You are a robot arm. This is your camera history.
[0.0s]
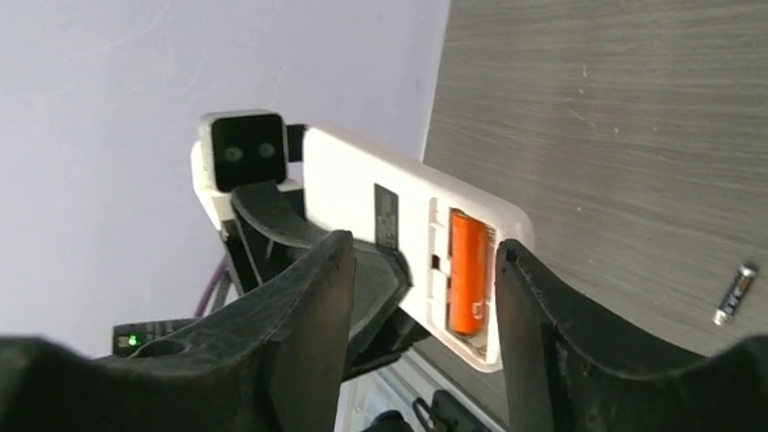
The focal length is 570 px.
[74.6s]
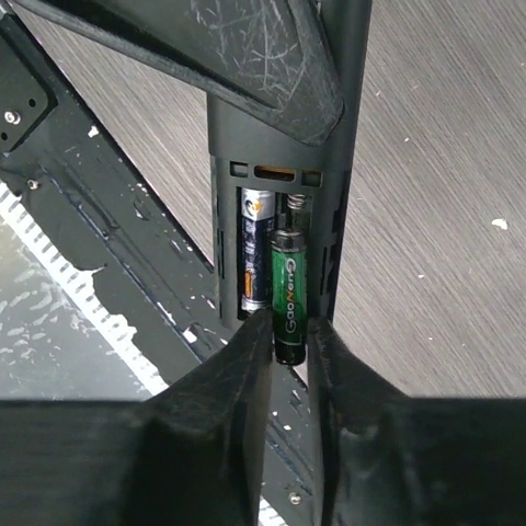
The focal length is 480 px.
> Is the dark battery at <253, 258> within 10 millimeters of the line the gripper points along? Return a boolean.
False
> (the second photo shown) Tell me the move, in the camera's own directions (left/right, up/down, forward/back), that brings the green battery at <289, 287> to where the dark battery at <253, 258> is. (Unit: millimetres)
11 millimeters to the left; 9 millimeters up; 3 millimeters forward
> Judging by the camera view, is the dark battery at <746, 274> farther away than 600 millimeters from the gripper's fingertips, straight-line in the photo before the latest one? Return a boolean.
False
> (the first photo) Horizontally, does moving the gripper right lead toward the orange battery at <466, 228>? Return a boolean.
True
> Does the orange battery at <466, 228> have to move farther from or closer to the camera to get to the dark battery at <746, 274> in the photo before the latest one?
Farther
